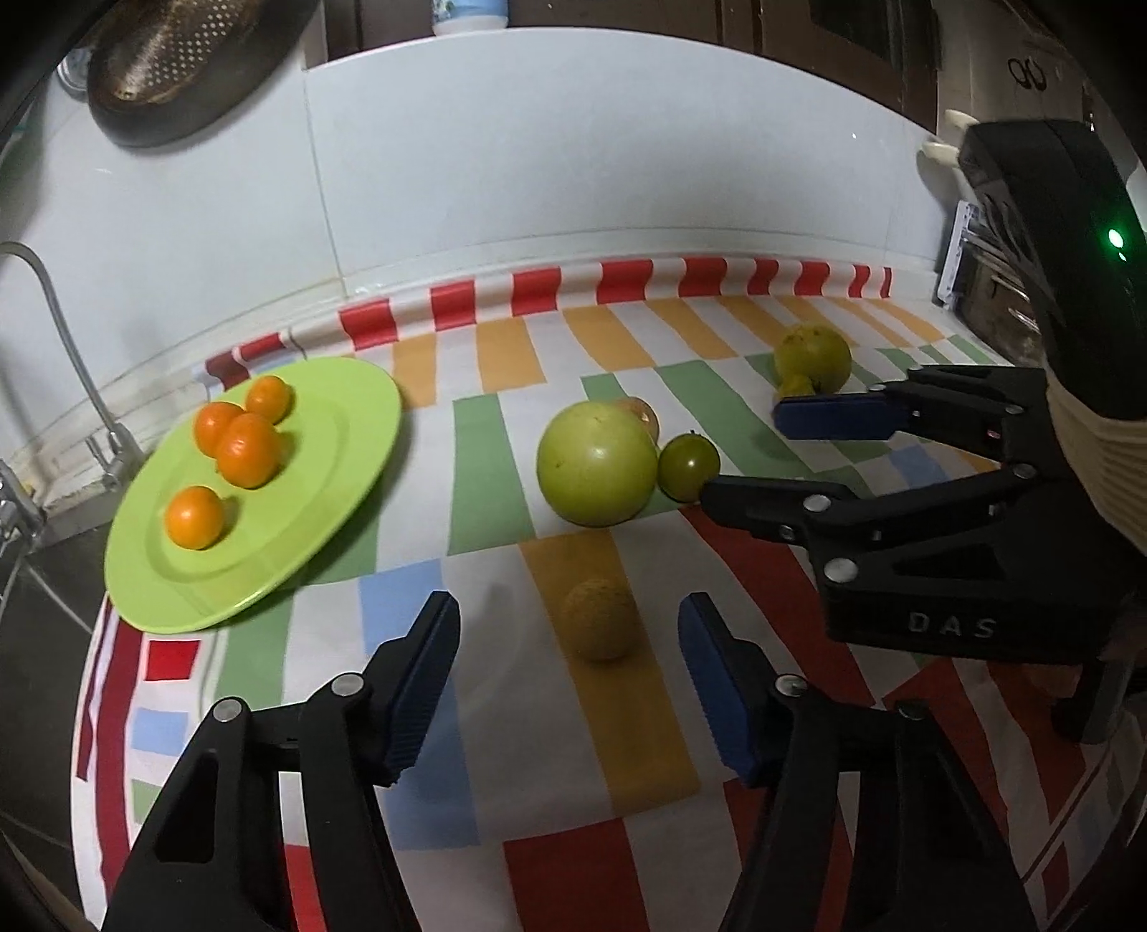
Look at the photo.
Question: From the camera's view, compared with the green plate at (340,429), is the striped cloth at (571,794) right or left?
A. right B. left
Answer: A. right

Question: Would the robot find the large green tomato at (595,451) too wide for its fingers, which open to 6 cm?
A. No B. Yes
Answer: A. No

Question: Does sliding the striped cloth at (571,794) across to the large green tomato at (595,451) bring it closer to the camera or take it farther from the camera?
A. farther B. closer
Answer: A. farther

